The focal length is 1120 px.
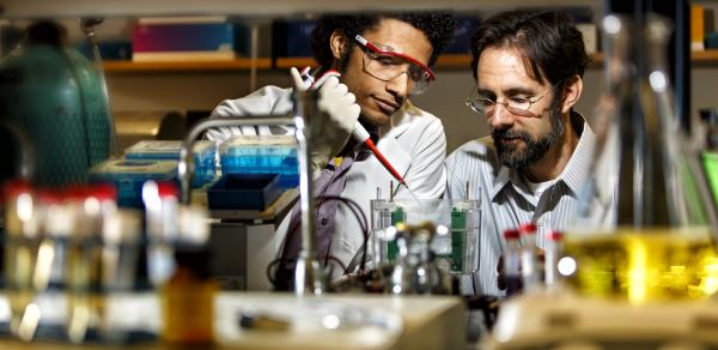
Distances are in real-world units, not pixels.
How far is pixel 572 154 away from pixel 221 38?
124 cm

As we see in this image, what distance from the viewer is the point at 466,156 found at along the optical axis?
3.06 meters

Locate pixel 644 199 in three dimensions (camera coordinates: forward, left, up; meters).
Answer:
(1.28, -0.32, -0.03)

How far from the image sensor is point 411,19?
2777 mm

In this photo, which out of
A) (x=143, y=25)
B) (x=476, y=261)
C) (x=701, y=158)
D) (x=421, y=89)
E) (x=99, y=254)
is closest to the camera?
(x=99, y=254)

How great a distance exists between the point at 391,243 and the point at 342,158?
0.63 m

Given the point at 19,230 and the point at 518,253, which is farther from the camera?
the point at 518,253

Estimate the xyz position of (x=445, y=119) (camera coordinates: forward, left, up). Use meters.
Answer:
(2.98, -0.23, 0.15)

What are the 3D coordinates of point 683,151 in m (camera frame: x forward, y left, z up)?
(1.31, -0.38, 0.03)

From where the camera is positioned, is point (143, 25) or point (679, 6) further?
point (143, 25)

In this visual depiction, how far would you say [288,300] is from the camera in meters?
1.33

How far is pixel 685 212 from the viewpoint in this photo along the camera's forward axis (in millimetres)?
1285

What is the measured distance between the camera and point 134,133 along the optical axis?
3.34m

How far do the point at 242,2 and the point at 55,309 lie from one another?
2.08 ft

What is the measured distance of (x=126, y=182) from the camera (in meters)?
1.97

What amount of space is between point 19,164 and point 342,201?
0.97 m

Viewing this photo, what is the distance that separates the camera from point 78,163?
177cm

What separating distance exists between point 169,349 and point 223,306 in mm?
207

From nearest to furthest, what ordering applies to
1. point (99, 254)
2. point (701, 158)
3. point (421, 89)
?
point (99, 254)
point (701, 158)
point (421, 89)

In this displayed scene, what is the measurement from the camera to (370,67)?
2709 mm

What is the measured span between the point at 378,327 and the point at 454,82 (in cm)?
215

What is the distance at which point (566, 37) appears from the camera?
3.03 metres

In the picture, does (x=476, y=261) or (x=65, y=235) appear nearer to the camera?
(x=65, y=235)
